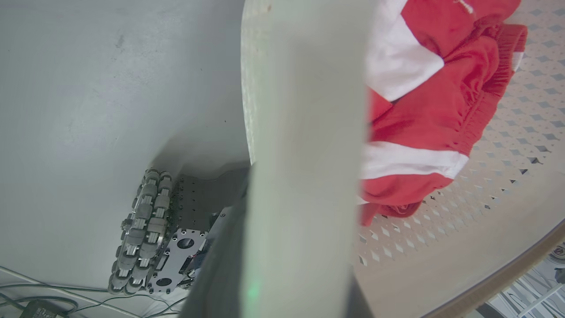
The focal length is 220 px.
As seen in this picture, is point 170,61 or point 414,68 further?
point 170,61

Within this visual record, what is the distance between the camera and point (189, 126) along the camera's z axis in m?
0.417

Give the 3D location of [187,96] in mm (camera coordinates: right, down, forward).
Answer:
(-171, -102, 390)

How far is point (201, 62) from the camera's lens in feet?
1.219

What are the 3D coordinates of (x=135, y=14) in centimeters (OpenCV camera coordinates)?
(-21.7, -20.5, 31.0)

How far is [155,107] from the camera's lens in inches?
15.07

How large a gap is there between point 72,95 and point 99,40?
0.331 ft

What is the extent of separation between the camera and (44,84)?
1.033ft

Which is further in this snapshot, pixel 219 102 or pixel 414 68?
pixel 219 102

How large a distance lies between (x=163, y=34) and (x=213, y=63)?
86 mm

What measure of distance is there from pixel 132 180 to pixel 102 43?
25.1cm

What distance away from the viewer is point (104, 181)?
0.399 metres

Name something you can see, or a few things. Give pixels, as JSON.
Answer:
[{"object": "pale side handle", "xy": [305, 132]}]

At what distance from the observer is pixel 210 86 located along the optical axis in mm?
394

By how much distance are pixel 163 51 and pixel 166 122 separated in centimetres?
12.5

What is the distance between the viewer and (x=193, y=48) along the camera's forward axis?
0.359 metres

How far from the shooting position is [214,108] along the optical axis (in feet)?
1.364
